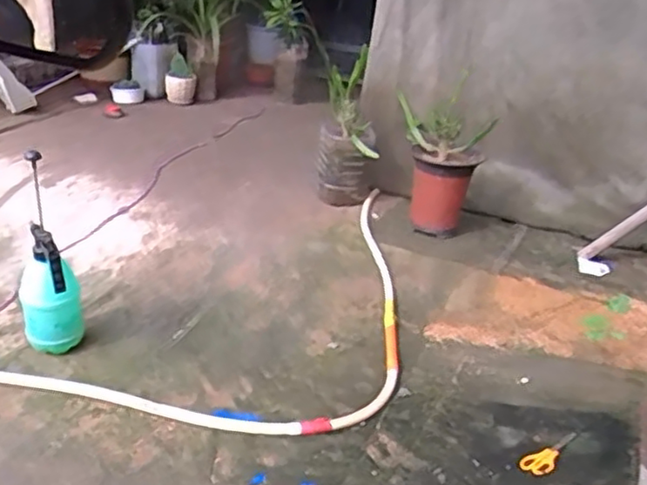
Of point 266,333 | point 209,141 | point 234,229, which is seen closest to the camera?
point 266,333

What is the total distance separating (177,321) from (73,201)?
678 millimetres

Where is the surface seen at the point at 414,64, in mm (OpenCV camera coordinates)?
(268, -533, 2032)

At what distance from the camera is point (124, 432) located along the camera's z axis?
1.176 meters

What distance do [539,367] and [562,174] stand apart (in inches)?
30.65

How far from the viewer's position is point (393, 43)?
2119 mm

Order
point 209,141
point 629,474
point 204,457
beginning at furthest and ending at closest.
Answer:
1. point 209,141
2. point 204,457
3. point 629,474

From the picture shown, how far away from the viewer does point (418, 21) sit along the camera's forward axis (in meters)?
2.096

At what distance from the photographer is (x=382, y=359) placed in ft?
4.563

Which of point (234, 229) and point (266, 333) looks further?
point (234, 229)

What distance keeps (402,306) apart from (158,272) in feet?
2.087

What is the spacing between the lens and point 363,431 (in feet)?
3.926

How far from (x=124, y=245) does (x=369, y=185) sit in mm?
775

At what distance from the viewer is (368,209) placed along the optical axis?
1.955 m

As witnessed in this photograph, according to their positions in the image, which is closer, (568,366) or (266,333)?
(568,366)

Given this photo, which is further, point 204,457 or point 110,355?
point 110,355

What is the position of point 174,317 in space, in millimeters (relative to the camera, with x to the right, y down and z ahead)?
(-358, 180, 1533)

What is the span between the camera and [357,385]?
132.7cm

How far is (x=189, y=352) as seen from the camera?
4.672ft

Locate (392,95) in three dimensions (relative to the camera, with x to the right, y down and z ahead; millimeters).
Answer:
(198, -434, 1988)

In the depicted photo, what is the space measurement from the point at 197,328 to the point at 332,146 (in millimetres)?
740

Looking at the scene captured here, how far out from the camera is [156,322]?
1521 mm

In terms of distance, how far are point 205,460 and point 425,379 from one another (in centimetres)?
47.9
